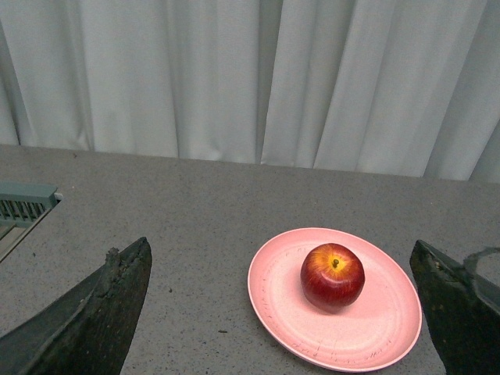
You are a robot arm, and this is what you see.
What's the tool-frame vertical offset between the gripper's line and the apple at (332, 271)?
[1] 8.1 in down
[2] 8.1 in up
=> [1] 8.1 in down
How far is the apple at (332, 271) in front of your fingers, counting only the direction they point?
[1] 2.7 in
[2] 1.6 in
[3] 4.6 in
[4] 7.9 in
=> [4] 7.9 in
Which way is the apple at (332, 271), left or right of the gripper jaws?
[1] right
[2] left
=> [1] right
